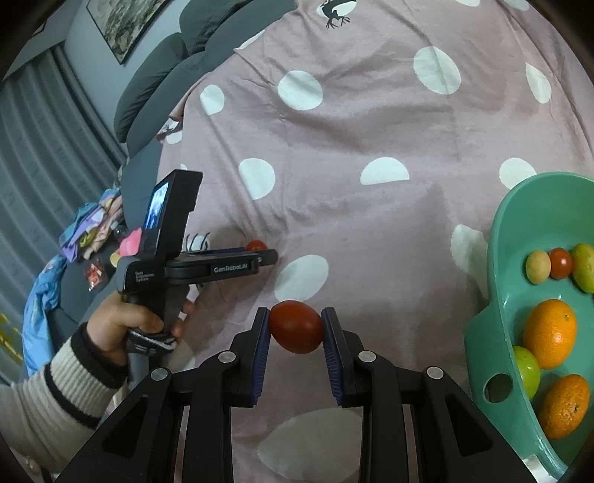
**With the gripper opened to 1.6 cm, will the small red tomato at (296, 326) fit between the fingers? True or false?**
False

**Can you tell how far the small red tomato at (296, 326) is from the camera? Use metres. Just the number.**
0.107

